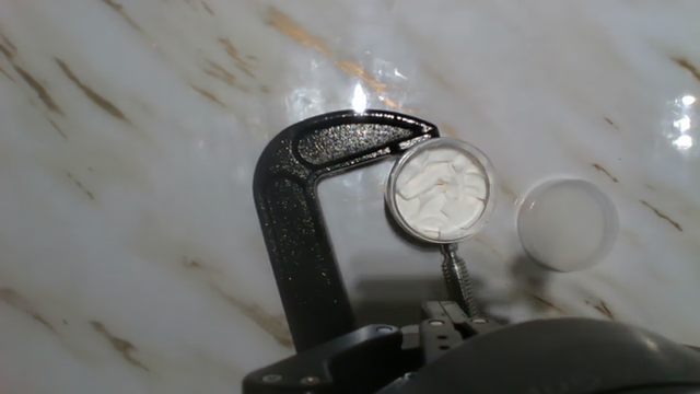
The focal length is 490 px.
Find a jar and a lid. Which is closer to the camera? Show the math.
Jar: pixel (440, 188), depth ≈ 30.8 cm
Lid: pixel (564, 223), depth ≈ 36.2 cm
Compare the depths: 30.8 < 36.2
Closer: jar
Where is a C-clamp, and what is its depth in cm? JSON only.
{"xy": [295, 241], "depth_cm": 35.3}
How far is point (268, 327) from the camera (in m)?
0.36
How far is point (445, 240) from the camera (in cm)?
30.4
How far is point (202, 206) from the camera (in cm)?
36.4
